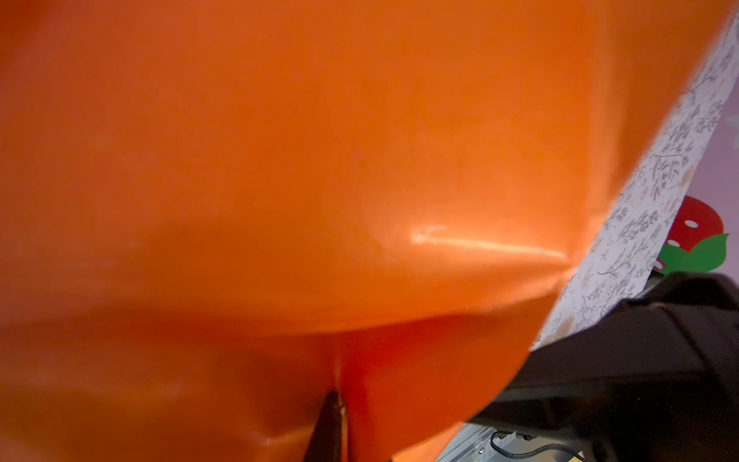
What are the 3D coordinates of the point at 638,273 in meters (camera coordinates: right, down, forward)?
(0.409, 0.061, 0.482)

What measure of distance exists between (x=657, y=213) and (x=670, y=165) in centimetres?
7.0

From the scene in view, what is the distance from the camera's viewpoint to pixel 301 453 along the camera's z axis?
0.102 meters

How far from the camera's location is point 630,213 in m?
0.378

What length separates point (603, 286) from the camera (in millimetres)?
426

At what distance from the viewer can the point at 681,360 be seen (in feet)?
0.279

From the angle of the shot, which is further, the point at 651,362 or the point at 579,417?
the point at 579,417

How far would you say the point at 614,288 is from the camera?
0.452 meters

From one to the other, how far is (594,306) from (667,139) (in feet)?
0.690

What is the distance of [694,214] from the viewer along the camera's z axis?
51.0 cm

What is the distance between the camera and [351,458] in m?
0.071

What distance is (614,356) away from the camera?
9.0 centimetres

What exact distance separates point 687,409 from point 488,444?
39.6cm

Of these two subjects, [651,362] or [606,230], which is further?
[606,230]

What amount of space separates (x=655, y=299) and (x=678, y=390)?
3.2cm

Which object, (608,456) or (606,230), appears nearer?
(608,456)

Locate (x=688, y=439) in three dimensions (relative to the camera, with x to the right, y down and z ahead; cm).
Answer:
(9.0, 5.5, 9.0)
